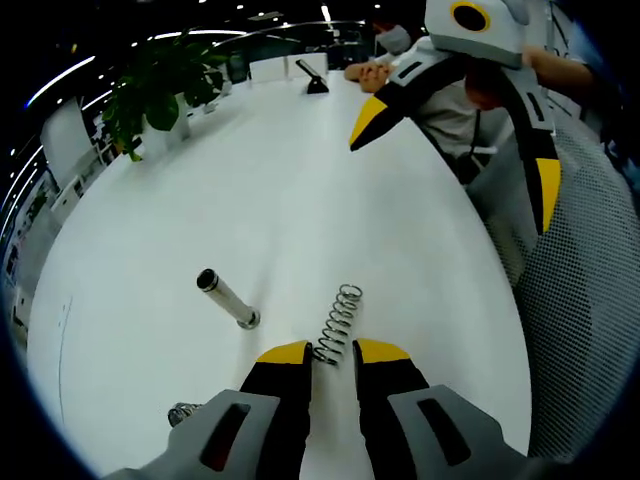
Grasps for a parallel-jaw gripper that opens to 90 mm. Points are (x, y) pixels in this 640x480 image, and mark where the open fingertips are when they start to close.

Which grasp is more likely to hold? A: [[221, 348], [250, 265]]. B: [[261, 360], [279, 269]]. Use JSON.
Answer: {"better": "A", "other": "misses"}

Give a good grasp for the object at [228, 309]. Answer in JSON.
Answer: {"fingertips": [[212, 323], [248, 283]]}

